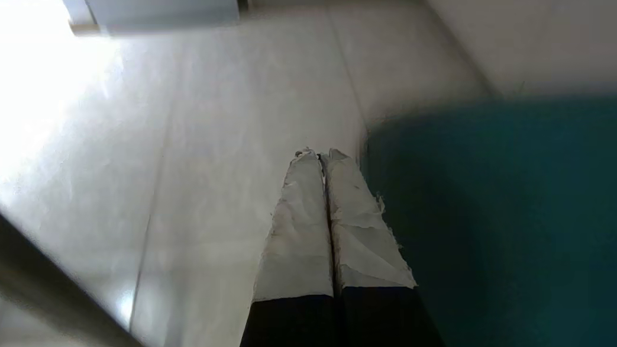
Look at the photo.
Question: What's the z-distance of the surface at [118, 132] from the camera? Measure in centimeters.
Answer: 114.9 centimeters

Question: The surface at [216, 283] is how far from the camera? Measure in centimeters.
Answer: 81.8 centimeters

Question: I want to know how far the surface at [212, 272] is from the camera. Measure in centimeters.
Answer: 83.5 centimeters

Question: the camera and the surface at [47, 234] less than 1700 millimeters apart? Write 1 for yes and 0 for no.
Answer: 1

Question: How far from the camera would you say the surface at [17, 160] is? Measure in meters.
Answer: 1.074 meters

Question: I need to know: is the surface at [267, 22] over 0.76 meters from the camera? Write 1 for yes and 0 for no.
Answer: 1

